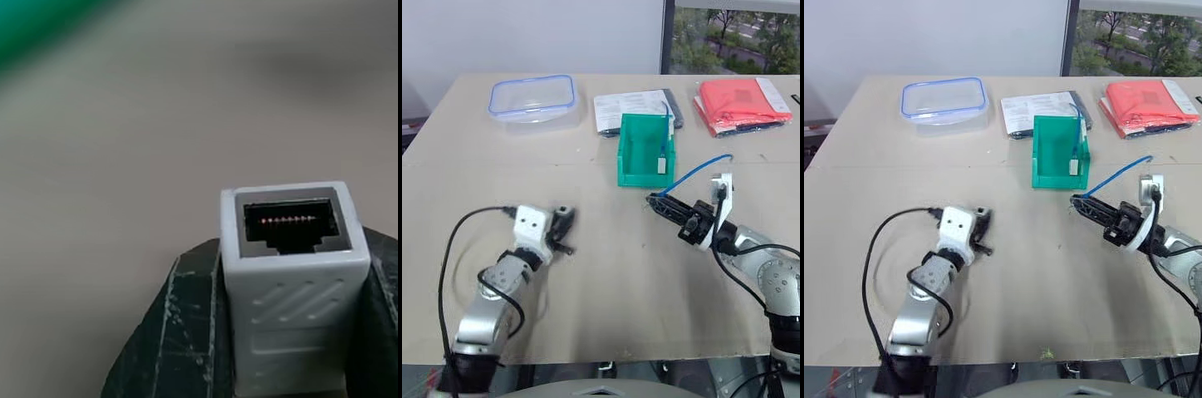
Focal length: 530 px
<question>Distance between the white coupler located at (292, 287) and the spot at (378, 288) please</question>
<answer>They're about 0.012 m apart.</answer>
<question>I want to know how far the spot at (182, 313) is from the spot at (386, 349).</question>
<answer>My estimate is 0.026 m.</answer>
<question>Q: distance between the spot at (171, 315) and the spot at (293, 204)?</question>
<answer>About 0.028 m apart.</answer>
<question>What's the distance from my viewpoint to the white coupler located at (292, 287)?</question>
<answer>The camera is 0.072 m from the white coupler located at (292, 287).</answer>
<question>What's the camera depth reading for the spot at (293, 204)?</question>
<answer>Its depth is about 0.083 m.</answer>
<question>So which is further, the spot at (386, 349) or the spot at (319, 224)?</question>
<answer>The spot at (319, 224) is deeper.</answer>
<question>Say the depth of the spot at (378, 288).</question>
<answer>0.068 m, roughly.</answer>
